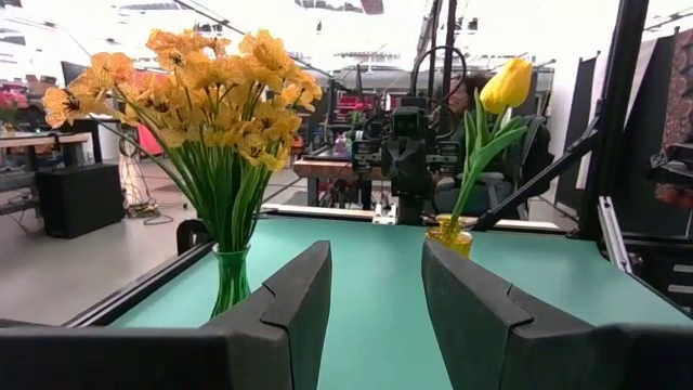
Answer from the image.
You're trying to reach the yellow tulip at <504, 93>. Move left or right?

Looks like right.

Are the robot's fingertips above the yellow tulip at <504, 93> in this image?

No.

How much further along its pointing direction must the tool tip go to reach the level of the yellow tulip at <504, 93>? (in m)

0.344 metres along the approach axis.

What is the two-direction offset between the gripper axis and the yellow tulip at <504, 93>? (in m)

Go 0.176 metres right and 0.030 metres up.

